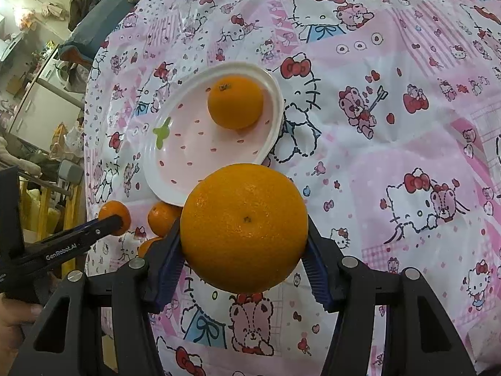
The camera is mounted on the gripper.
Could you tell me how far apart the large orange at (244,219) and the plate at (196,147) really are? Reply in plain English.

The estimated distance from the plate at (196,147) to the large orange at (244,219) is 0.213 m.

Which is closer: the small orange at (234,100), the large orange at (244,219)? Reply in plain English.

Of the small orange at (234,100) and the large orange at (244,219), the lower depth value goes to the large orange.

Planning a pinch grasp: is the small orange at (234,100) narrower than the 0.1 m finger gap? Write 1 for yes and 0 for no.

1

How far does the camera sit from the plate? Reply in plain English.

The camera sees the plate at a depth of 0.287 m.

